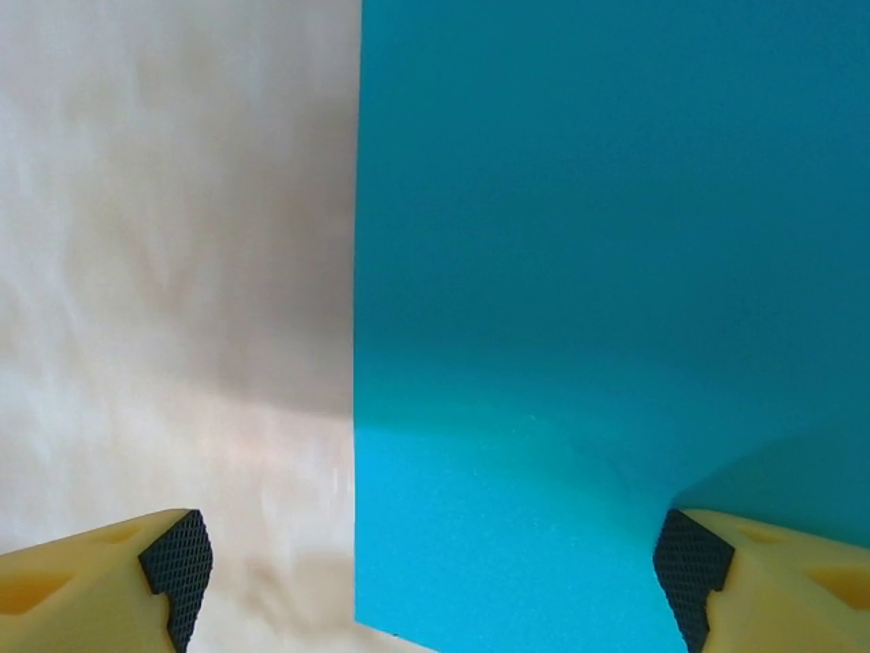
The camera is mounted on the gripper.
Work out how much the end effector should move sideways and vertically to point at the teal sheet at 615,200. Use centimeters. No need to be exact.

Right: 3 cm; up: 6 cm

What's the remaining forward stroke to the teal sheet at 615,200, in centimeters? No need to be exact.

Approximately 1 cm

